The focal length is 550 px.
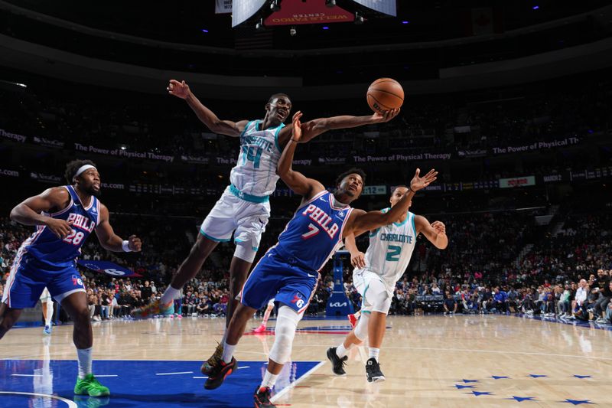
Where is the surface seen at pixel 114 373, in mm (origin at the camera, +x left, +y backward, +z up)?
(2243, -6488, -1979)

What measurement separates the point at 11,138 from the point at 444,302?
2223 cm

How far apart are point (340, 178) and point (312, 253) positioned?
876 millimetres

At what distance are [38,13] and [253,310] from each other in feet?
97.6

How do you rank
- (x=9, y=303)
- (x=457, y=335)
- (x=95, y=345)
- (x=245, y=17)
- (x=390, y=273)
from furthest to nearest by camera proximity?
(x=245, y=17)
(x=457, y=335)
(x=95, y=345)
(x=390, y=273)
(x=9, y=303)

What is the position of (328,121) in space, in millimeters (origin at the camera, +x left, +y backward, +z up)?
(-199, -4895, 729)

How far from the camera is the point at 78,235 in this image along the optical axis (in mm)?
5230

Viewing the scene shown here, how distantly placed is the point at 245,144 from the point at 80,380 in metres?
2.75

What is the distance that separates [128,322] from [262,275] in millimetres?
15834

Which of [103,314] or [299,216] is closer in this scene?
[299,216]

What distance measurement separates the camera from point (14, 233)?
24.1 metres

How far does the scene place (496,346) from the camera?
9.55 meters

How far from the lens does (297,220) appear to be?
16.5 feet

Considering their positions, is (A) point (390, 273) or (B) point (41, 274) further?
(A) point (390, 273)

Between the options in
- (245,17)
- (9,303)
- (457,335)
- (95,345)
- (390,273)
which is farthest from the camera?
(245,17)

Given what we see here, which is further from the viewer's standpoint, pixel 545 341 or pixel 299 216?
pixel 545 341

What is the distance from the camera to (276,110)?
561 cm

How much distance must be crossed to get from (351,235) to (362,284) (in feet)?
3.37

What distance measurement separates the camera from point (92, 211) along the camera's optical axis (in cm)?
545

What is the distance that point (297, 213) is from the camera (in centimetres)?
507

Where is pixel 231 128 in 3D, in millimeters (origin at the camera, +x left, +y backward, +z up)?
(794, -5898, 798)

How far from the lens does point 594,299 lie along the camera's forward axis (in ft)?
54.0

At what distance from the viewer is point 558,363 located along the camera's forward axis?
7039mm
